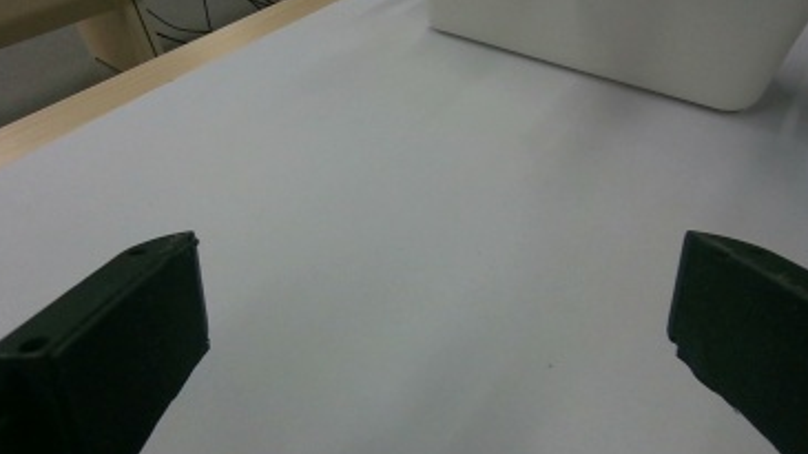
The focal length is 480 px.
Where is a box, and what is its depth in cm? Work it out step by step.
Position in the image: (638, 14)
Endpoints: (432, 28), (804, 28)
Size in pixels = 804 − 432 = 372 px
Physical size ≈ 25.7 cm
Depth = focal length × physical size ÷ size in pixels = 480 × 25.7 ÷ 372 = 33.2 cm
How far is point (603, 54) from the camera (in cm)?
34.2
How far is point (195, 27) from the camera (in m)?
1.913
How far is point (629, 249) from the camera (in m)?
0.245
